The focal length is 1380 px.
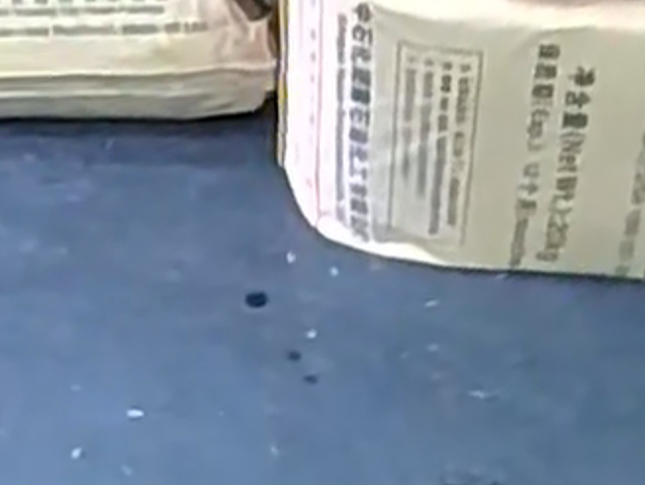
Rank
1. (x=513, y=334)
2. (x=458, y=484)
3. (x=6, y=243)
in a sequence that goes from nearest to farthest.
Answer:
(x=458, y=484) < (x=513, y=334) < (x=6, y=243)

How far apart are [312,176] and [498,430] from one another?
1.242ft

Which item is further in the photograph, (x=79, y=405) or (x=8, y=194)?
(x=8, y=194)

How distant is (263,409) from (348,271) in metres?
0.241

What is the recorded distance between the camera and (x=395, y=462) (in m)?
1.369

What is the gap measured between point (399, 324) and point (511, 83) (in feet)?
0.955

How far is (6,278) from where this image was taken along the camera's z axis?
5.282 ft

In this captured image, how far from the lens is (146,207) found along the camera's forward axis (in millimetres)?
1715

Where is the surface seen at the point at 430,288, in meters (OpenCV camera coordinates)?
(0.123, 0.053, 1.561)

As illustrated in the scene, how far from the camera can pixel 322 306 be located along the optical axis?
1.557 meters

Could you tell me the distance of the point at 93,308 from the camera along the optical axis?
5.175 feet

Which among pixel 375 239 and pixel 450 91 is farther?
pixel 375 239

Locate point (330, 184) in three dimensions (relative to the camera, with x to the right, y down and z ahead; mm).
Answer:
(9, -67, 1595)

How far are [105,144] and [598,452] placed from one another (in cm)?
78.1

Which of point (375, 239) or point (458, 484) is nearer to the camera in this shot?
point (458, 484)

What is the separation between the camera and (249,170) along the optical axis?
1.758 m

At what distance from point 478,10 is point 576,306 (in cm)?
37.8

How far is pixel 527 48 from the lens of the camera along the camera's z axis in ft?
4.523

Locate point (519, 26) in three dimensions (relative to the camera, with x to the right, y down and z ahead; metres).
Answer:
(0.194, -0.212, 1.364)

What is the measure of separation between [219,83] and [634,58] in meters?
0.561

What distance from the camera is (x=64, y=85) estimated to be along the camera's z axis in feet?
5.783

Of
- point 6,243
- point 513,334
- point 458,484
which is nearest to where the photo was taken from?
point 458,484

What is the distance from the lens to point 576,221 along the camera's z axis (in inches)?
60.12
